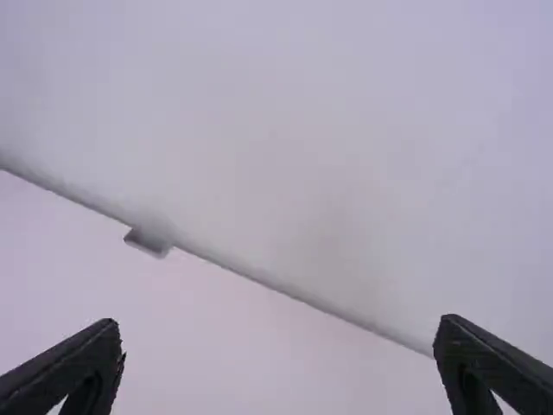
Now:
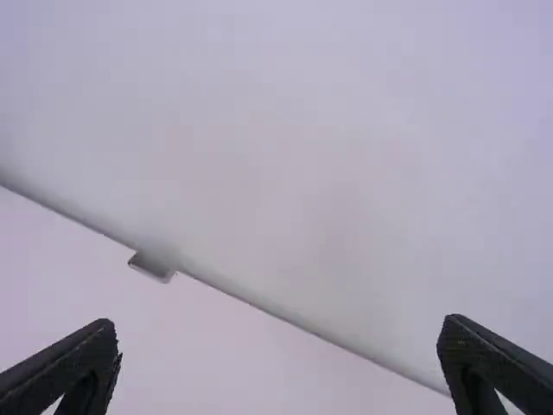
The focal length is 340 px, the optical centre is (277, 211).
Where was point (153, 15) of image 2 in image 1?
out of view
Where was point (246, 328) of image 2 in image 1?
[242, 299]
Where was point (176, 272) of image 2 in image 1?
[172, 247]
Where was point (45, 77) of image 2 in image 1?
[32, 54]
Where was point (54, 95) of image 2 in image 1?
[42, 73]
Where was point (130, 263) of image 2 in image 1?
[125, 239]
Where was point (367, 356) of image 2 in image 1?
[361, 324]
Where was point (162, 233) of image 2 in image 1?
[157, 210]
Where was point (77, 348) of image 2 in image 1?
on the gripper
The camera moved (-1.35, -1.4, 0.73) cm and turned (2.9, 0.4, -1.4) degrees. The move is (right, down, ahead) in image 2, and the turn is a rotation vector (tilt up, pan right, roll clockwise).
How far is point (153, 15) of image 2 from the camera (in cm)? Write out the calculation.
Same point in image 1: out of view, so can't triangulate
Depth by eye ≈ 35.3 cm
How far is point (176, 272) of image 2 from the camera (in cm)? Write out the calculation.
Same point in image 1: (172, 247)
Lens distortion: small
Corrected for the turn = (172, 247) rotated by (-2.9, -0.4, 1.4) degrees = (168, 262)
Parallax in y = 262 − 272 = -10 px
Pixels from centre = 262 − 211 = 51 px
Depth = (focal length × move down − pixels from centre × move ahead) / parallax = (340 × (-1.4) − 51 × 0.73) / (-10) = (-476 − 37.23) / (-10) = -513.23 / (-10) = 51.3 cm
